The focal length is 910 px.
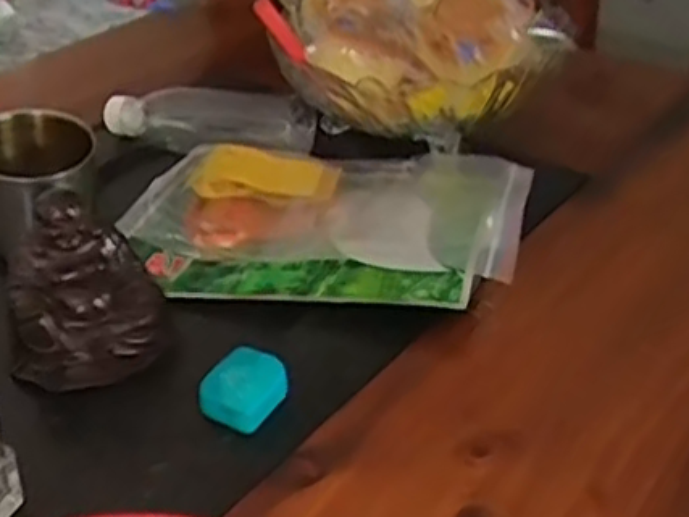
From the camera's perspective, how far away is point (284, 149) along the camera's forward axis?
0.71 meters

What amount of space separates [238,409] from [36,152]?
28.6 cm

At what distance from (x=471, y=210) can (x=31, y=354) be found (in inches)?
11.92

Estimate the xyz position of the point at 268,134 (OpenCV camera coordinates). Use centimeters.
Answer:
(-6.0, -9.8, 71.9)

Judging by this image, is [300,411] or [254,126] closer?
[300,411]

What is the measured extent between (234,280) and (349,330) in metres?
0.10

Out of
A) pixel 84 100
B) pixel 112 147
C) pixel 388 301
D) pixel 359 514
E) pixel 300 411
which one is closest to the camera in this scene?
pixel 359 514

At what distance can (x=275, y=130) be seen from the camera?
71.6 cm

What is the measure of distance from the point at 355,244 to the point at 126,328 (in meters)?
0.16

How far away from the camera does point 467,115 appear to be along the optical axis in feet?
2.15

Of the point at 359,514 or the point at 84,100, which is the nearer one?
the point at 359,514

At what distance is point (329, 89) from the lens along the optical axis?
0.66 meters

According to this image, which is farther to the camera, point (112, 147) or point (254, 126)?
point (112, 147)

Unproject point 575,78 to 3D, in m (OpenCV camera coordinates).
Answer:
(0.205, -0.160, 0.810)

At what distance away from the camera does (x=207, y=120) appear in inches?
29.15

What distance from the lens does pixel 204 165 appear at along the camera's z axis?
2.245 ft

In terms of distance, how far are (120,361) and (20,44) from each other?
3.778 ft

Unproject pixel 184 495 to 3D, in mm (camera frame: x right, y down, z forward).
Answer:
(-80, 118, 454)

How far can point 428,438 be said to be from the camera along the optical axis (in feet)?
1.53

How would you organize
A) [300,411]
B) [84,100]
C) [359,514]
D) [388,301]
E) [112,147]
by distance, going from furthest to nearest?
[84,100] > [112,147] > [388,301] > [300,411] > [359,514]

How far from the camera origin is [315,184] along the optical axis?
2.208 feet

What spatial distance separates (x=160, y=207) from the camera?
0.64 meters

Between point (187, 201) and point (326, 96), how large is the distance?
12.9 centimetres
